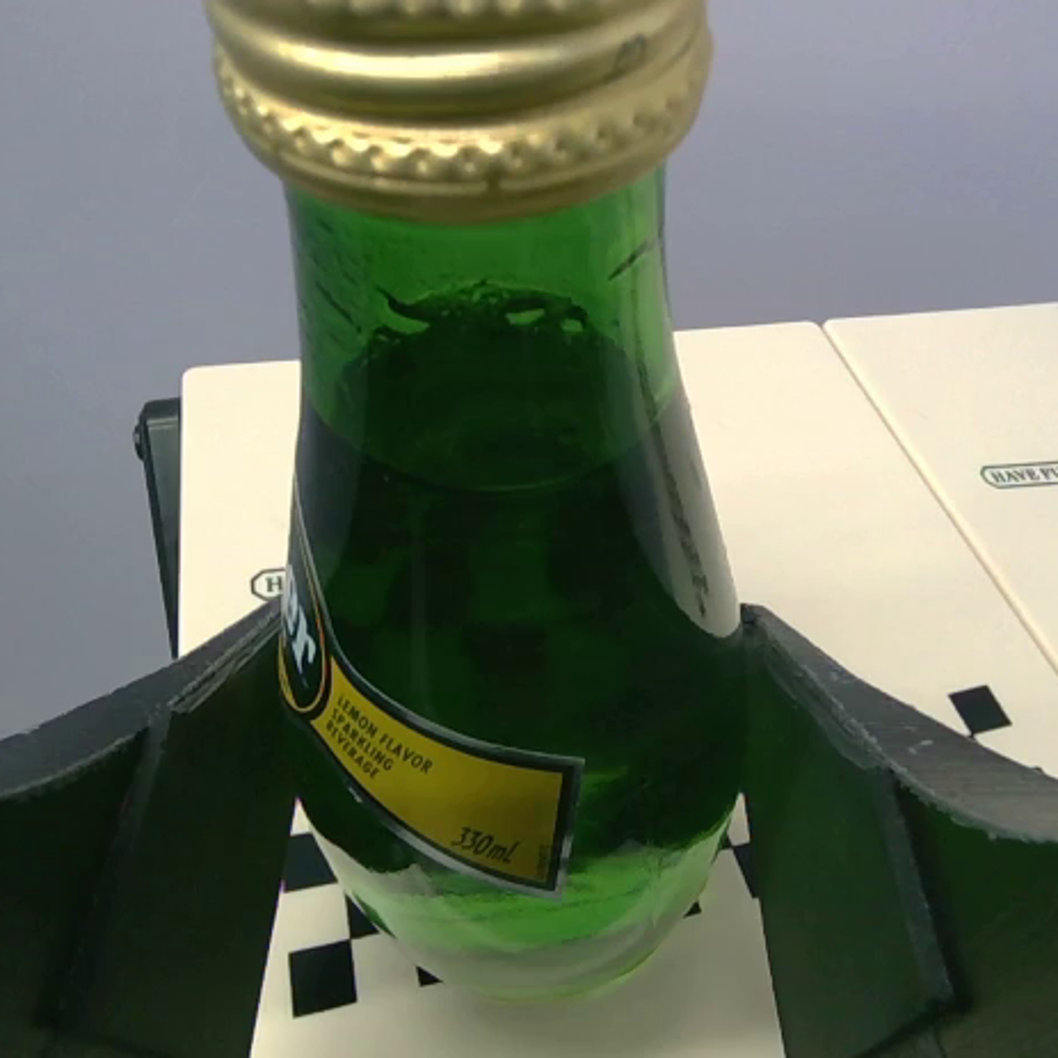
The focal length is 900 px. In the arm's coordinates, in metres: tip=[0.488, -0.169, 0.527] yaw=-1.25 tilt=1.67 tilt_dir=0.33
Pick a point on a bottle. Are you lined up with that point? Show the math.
Bottle: pixel (508, 668)
Spot straight below the gripper: (500, 828)
Offset right in the picture ≈ -0.004 m
Offset up in the picture ≈ -0.034 m, after correcting for the viewing angle (in raw pixels, the point is above the landing spot)
Picture right, in the arm's axes = (cos(yaw), sin(yaw)) = (cos(-1.25), sin(-1.25)) = (0.315, -0.949)
Picture up, in the arm's axes = (-sin(yaw), cos(yaw)) = (0.949, 0.315)
Move = offset right · picture right + offset up · picture up = -0.004 · (0.315, -0.949) + (-0.034) · (0.949, 0.315) = (-0.034, -0.007) m
Target = tip + move = (0.488, -0.169) + (-0.034, -0.007) = (0.454, -0.176) m
Distance to move = √((-0.034)² + (-0.007)²) = 0.035 m
Lined up (within 0.02 m)? 0.035 ≥ 0.02, so no
